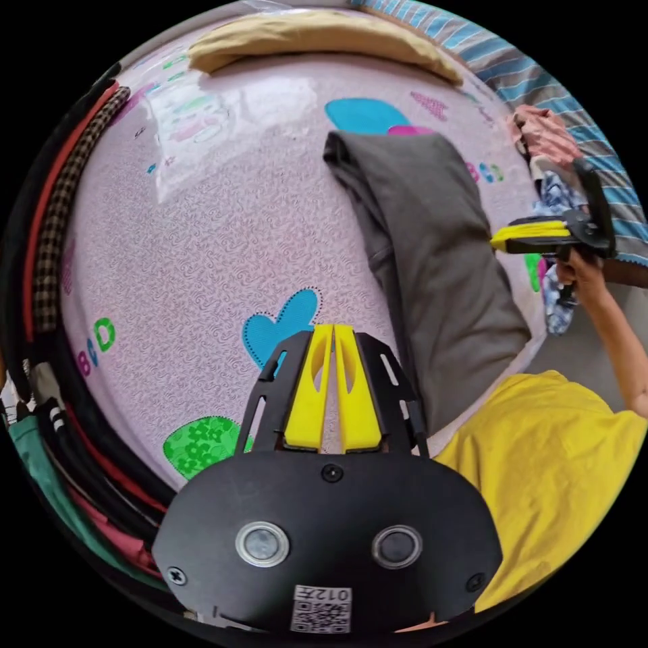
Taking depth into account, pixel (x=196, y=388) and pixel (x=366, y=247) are 9.6 in apart.
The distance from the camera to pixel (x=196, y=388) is 7.2 in.
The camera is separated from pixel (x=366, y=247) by 7.0 in.
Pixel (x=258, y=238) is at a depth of 6.8 in.
